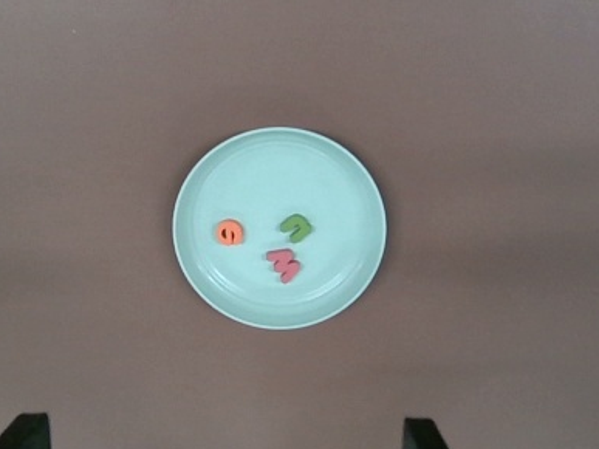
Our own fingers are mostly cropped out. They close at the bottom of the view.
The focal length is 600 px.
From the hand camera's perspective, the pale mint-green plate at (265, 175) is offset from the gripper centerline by 2 inches up.
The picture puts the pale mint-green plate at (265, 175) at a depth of 22 inches.
